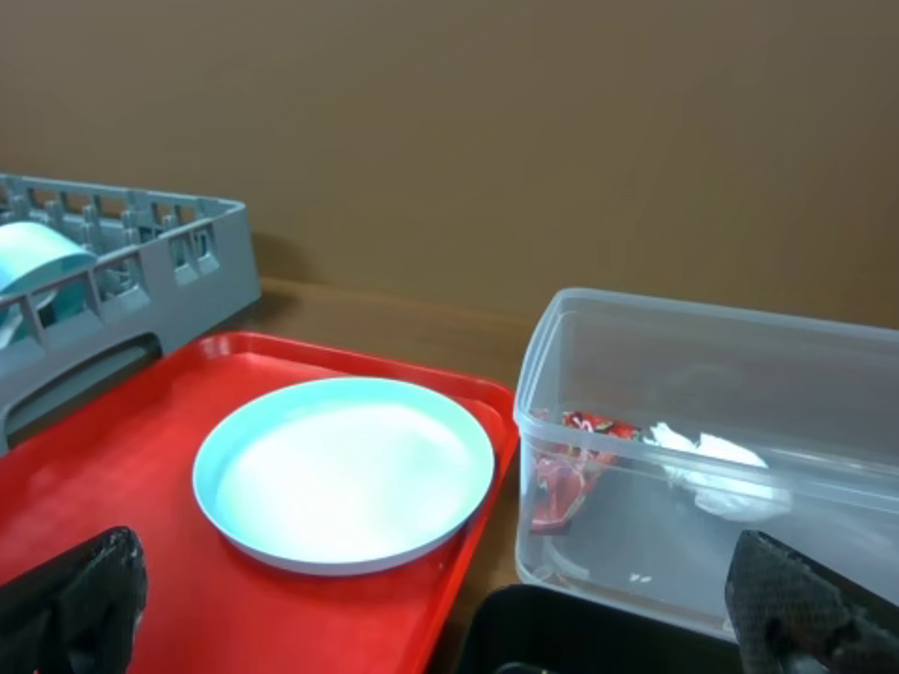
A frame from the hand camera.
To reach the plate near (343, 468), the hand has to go left.
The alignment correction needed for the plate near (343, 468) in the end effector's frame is 6 cm to the left and 17 cm down.
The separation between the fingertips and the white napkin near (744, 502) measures 21 cm.
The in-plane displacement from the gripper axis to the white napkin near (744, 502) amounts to 13 cm to the right and 10 cm down.
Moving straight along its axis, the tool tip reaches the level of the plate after 25 cm.
